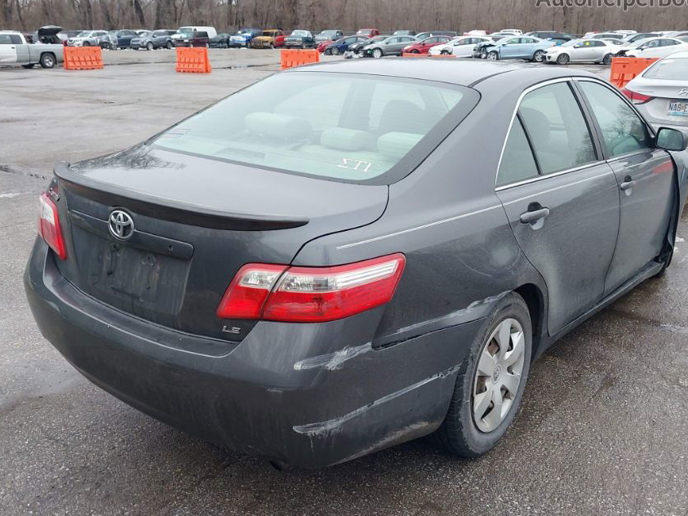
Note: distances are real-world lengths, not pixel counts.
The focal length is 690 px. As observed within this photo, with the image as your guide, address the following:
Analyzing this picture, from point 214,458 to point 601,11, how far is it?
74714mm

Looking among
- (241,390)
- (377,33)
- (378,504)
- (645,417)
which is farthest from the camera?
(377,33)

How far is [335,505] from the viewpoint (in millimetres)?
2673

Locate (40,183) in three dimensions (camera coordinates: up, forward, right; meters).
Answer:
(0.89, 8.34, -3.63)

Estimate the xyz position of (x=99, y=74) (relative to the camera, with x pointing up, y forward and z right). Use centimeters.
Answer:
(764, 2913, -1021)

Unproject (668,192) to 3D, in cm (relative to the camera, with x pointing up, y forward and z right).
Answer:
(43, 453, 214)

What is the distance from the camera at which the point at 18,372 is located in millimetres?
3707

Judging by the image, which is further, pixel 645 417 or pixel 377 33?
pixel 377 33

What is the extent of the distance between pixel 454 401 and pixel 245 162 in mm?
1288

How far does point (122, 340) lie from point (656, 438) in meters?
2.39

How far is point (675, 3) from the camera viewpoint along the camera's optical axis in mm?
67381

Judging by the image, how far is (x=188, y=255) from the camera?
232 cm

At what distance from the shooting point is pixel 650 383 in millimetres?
3660

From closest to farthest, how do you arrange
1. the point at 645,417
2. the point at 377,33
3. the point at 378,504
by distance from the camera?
the point at 378,504
the point at 645,417
the point at 377,33

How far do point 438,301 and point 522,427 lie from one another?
1099mm

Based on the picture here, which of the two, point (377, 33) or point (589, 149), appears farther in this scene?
point (377, 33)

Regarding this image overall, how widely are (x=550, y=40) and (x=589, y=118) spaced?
43.8 m

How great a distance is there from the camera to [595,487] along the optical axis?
2.78 metres

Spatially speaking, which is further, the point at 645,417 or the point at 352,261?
the point at 645,417

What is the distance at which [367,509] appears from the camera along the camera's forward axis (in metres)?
2.65

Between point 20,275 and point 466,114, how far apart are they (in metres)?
3.70

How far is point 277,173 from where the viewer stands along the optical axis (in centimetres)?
272

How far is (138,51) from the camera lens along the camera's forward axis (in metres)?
53.6
